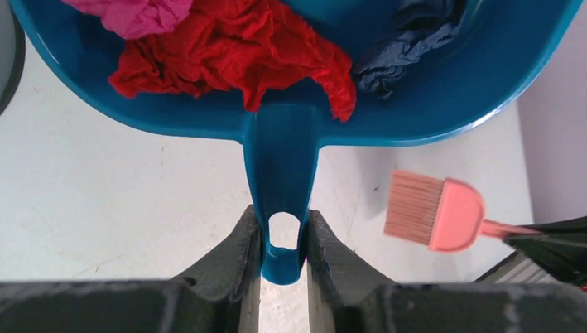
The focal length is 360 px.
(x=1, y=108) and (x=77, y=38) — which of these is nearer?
(x=77, y=38)

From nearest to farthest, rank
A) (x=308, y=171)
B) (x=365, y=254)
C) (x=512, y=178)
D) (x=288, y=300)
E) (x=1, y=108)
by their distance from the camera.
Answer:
(x=308, y=171) < (x=1, y=108) < (x=288, y=300) < (x=365, y=254) < (x=512, y=178)

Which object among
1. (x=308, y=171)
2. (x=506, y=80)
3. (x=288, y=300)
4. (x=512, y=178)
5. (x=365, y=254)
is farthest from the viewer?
(x=512, y=178)

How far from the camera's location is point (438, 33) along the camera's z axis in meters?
0.090

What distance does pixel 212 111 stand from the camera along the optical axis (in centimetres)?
9.4

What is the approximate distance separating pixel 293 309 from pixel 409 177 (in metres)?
0.234

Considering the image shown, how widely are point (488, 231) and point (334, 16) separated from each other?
1.351ft

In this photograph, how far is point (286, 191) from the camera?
0.350ft

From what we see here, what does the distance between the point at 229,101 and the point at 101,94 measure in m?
0.032

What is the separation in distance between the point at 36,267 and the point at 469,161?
0.638 metres

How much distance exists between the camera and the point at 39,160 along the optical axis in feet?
1.105

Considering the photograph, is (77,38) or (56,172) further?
(56,172)

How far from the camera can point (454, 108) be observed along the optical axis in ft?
0.292

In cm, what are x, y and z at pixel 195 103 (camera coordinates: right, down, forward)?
(-2.6, -1.7, 9.5)

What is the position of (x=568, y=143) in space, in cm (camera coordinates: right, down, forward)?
(51.1, -4.2, 65.7)

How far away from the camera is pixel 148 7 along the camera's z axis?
8.4 cm

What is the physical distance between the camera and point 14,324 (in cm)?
3.1

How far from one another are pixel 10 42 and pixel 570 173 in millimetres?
865

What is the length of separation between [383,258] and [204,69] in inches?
20.32

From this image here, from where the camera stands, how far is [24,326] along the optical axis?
1.23 inches

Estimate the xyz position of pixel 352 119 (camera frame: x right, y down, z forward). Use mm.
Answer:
(16, -13, 96)

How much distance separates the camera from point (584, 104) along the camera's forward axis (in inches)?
24.15
